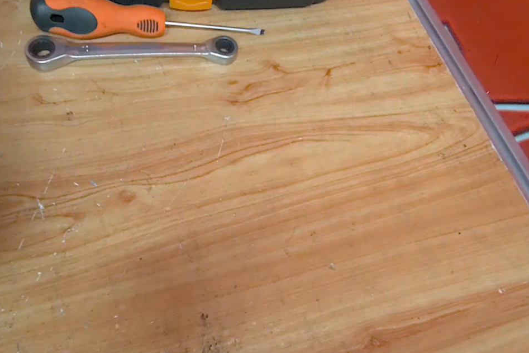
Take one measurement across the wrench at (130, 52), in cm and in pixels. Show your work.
Physical size ≈ 14.0 cm
Edge pixels: (25, 52), (237, 52)
Size in pixels = 237 − 25 = 212 px
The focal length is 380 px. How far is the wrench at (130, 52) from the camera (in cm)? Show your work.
Distance from the camera = focal length × physical size ÷ size in pixels = 380 × 14.0 ÷ 212 = 25.1 cm
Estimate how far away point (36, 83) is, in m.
0.240
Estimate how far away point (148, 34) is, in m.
0.258
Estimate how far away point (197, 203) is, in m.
0.225
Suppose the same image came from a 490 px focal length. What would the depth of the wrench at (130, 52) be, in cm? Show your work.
Distance from the camera = focal length × physical size ÷ size in pixels = 490 × 14.0 ÷ 212 = 32.4 cm
